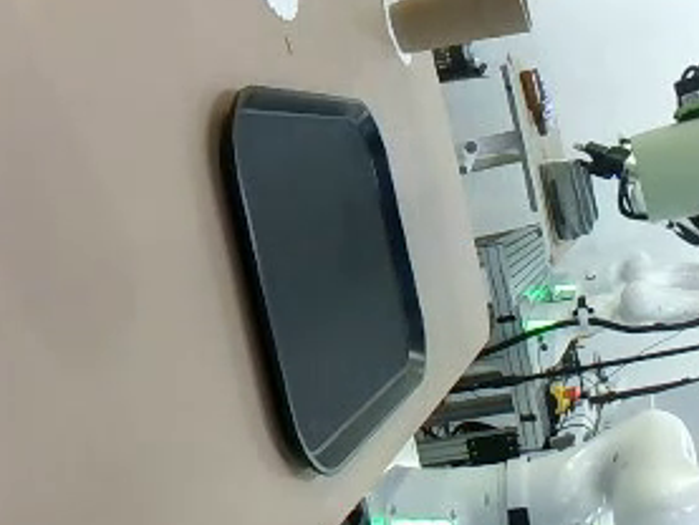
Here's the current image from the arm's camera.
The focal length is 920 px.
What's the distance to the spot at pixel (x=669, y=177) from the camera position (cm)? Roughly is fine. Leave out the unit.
64
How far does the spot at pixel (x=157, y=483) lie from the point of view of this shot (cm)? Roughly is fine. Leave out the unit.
43
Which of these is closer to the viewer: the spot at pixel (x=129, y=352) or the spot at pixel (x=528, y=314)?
spot at pixel (x=129, y=352)
